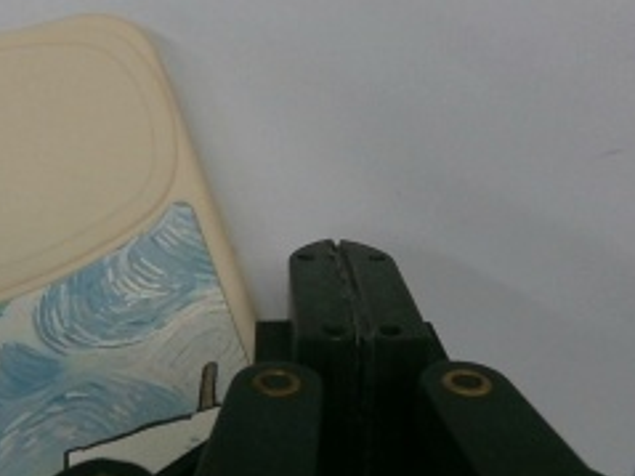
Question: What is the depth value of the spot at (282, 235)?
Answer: 0.124 metres

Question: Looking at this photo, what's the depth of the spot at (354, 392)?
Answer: 0.075 metres

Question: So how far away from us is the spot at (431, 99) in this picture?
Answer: 0.139 metres

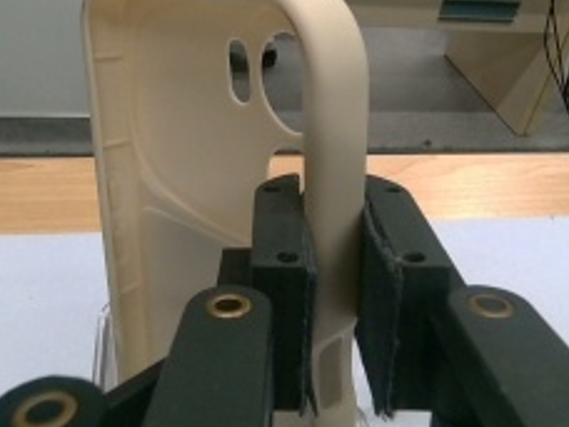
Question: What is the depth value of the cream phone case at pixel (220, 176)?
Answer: 0.165 metres

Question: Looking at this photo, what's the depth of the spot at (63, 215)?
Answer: 0.325 metres

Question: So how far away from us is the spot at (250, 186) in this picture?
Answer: 0.162 metres

